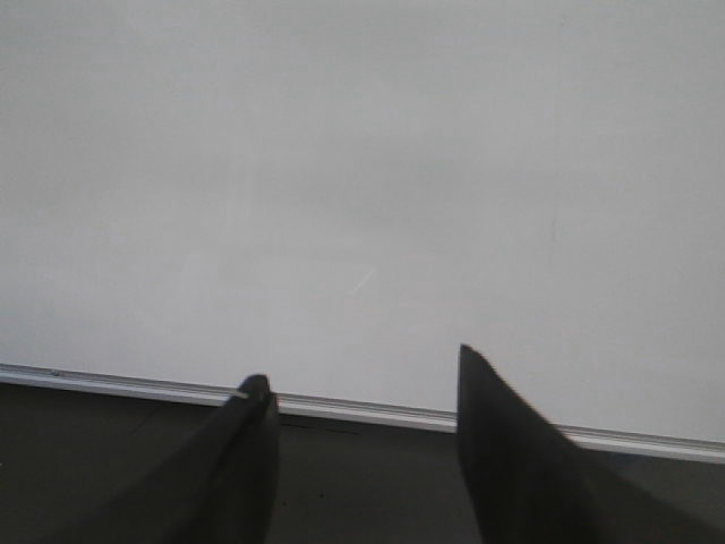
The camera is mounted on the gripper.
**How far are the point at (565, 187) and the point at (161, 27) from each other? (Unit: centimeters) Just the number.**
24.4

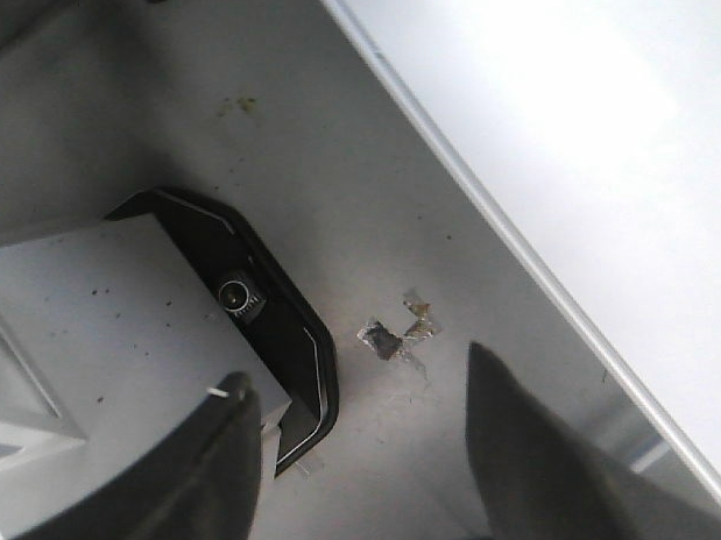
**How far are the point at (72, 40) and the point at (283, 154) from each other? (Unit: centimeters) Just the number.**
46.6

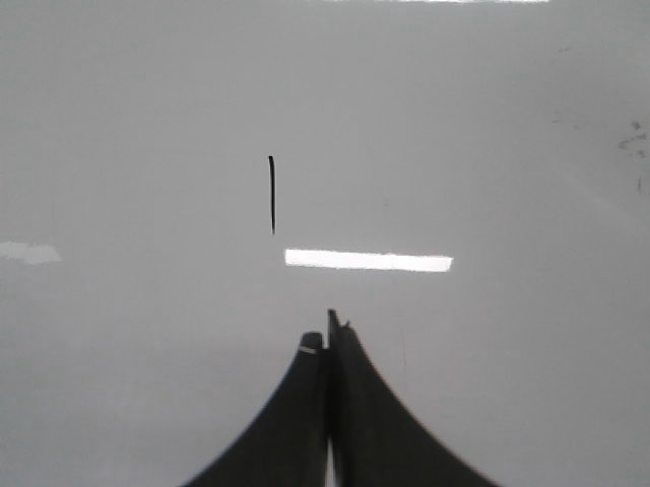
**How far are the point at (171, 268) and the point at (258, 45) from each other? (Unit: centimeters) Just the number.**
18.4

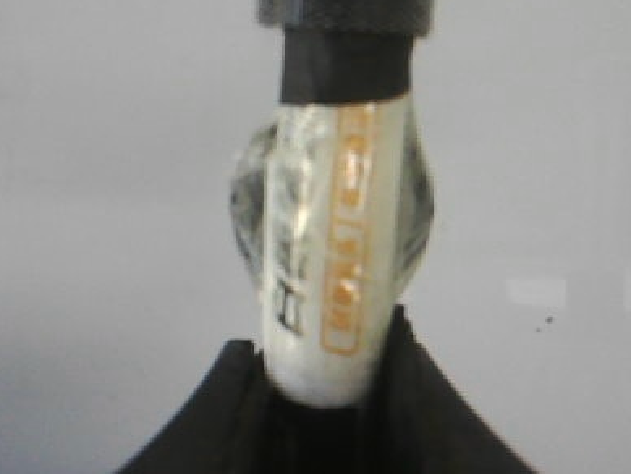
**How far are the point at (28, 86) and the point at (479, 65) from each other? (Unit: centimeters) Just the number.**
12.9

